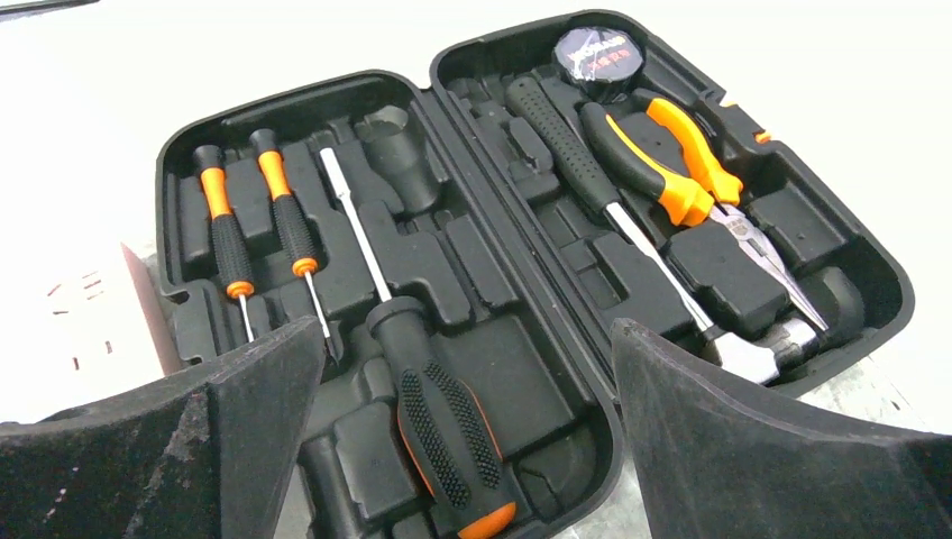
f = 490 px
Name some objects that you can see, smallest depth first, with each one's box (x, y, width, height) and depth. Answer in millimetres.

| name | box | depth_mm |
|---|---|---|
| black and orange screwdriver | [320, 148, 196, 391] | 173 |
| black and orange screwdriver | [193, 145, 62, 196] | 222 |
| black and orange screwdriver | [250, 129, 90, 231] | 232 |
| black plastic tool case | [157, 11, 756, 528] | 238 |
| orange and black pliers | [580, 90, 249, 241] | 249 |

